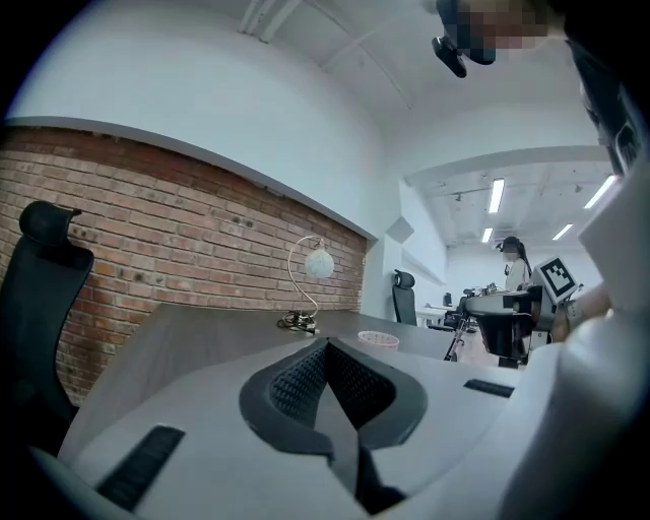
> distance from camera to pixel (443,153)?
It's roughly 111.1 centimeters from the lens.
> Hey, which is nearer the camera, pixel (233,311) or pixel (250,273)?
It's pixel (233,311).
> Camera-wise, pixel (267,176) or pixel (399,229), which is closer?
The closer one is pixel (267,176).
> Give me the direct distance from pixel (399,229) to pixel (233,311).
They're about 147.3 centimeters apart.
